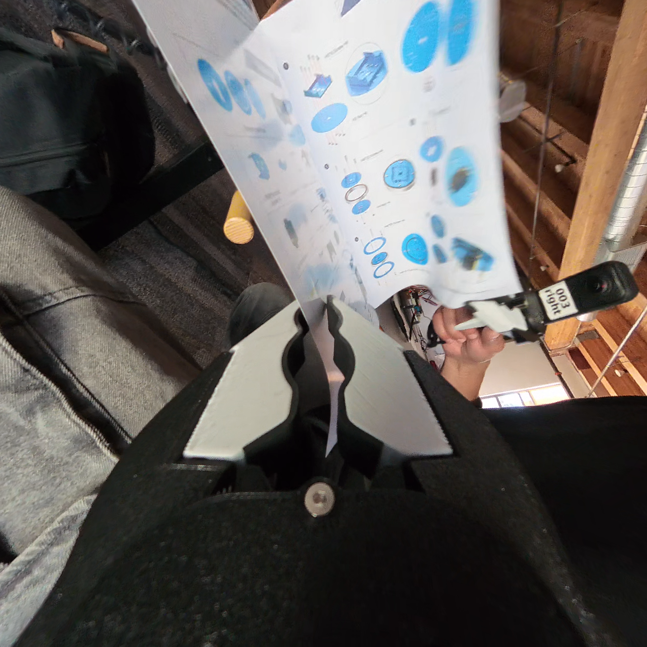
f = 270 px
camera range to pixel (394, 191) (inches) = 8.0
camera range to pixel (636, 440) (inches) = 9.8
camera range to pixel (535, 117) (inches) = 171.9
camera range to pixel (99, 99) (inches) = 15.6
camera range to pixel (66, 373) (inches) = 6.8
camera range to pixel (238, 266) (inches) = 52.1
